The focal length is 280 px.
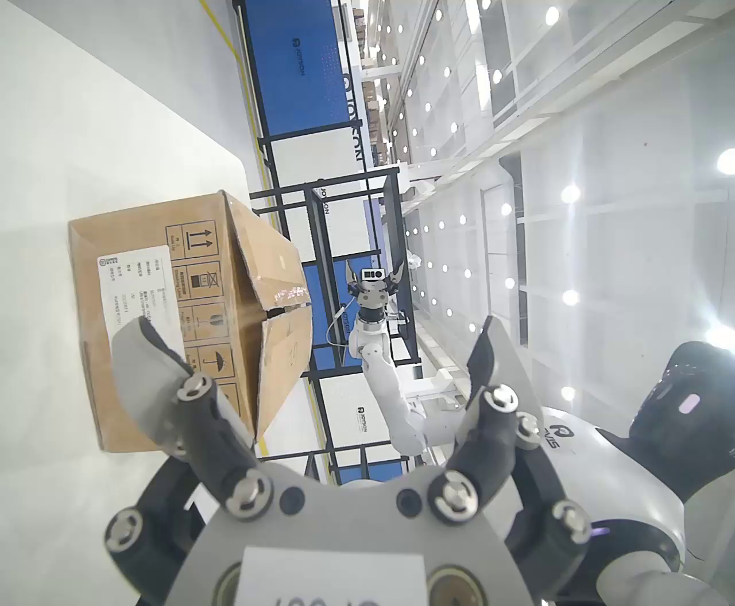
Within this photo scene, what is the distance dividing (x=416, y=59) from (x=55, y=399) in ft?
22.473

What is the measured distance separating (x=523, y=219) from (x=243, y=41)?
531.7 centimetres

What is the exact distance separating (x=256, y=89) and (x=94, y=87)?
129.80 inches

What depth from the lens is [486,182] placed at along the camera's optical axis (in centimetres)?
571.2

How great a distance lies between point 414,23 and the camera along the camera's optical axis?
14.577ft

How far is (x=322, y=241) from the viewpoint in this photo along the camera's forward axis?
1.335 metres

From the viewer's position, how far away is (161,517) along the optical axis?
6.8 centimetres

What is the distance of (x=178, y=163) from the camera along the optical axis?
452 millimetres

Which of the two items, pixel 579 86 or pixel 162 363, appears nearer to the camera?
pixel 162 363

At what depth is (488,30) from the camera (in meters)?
4.220

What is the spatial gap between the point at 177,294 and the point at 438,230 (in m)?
7.596

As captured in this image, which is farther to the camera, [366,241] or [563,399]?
[563,399]

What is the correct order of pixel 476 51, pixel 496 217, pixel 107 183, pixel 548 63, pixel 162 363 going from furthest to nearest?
pixel 496 217
pixel 476 51
pixel 548 63
pixel 107 183
pixel 162 363

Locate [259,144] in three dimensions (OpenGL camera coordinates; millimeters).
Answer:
(-989, 1771, -2911)

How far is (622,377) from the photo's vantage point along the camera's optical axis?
3.942m

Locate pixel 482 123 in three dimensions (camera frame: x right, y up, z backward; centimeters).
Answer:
(240.3, 338.6, -485.9)

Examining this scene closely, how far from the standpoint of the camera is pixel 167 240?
0.812 ft

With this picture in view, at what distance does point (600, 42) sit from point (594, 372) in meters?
4.740

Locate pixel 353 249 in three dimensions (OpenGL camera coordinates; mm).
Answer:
(24, 672, -3182)

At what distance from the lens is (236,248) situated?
0.870 feet

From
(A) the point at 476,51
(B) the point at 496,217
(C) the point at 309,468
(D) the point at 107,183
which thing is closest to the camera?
(D) the point at 107,183

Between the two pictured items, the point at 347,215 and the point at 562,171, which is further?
the point at 562,171

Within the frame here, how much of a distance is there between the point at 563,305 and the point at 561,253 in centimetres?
90.6
